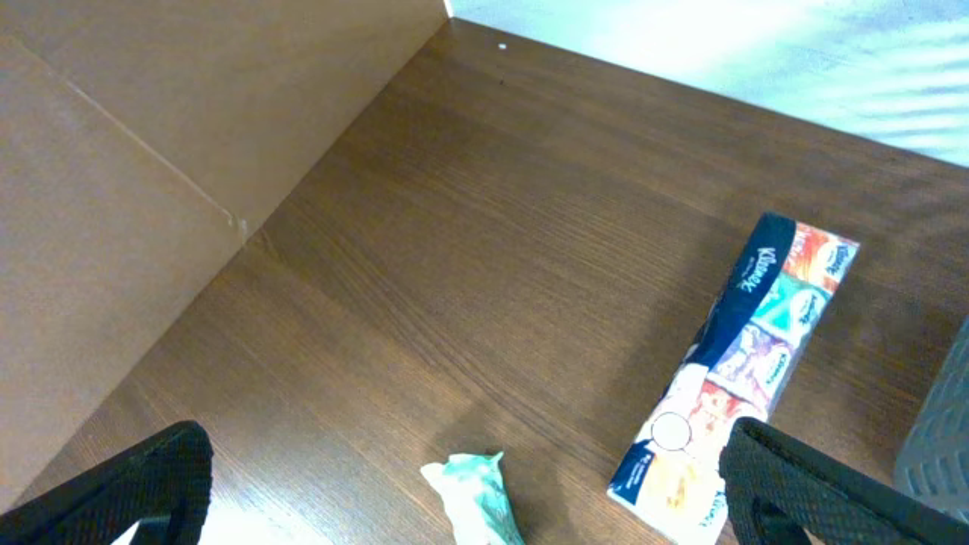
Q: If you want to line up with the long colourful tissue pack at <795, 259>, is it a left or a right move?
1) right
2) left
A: 1
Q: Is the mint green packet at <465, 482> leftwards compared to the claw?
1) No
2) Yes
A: 2
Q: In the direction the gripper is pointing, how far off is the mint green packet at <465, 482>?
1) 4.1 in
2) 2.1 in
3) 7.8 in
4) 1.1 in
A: 3
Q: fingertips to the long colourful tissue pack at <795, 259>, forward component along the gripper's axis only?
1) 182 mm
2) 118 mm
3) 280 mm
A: 3
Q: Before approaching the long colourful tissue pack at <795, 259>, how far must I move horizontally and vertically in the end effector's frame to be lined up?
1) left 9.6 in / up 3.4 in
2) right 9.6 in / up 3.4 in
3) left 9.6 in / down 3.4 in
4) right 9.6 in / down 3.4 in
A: 4
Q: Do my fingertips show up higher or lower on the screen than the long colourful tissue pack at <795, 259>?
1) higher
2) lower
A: 2
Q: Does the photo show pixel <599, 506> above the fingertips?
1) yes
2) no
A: 2
